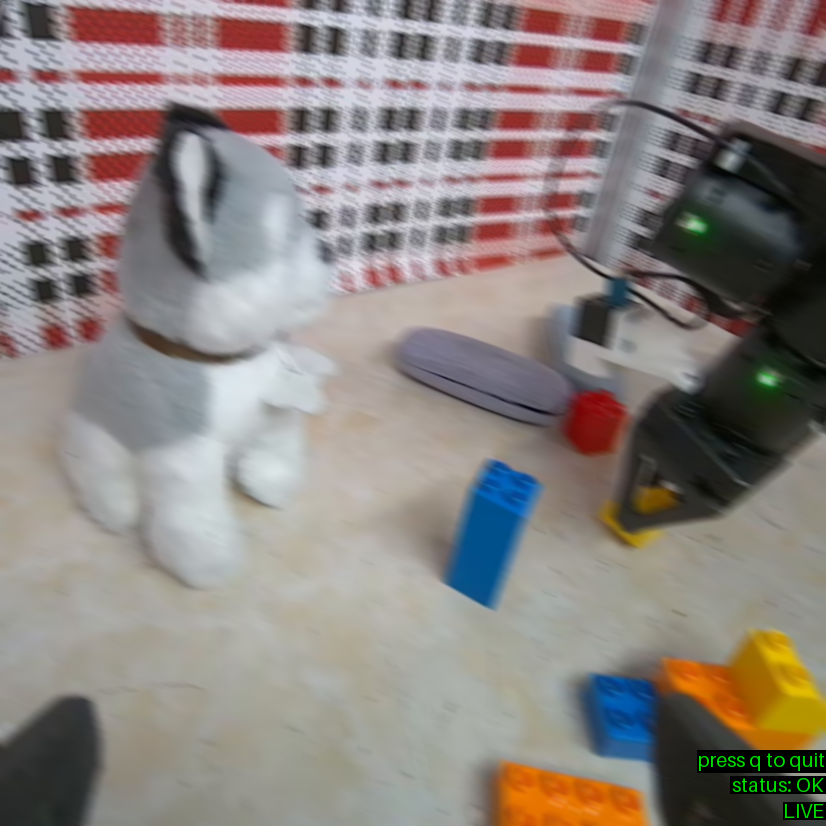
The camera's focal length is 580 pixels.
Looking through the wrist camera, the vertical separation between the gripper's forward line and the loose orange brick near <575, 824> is 182 mm down.
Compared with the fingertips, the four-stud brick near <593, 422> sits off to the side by 183 mm to the right.
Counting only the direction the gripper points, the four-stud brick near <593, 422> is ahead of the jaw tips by 348 mm.
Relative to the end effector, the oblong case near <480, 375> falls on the right.
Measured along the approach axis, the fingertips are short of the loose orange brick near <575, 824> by 84 mm.
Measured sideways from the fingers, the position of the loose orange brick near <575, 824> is 90 mm to the right.
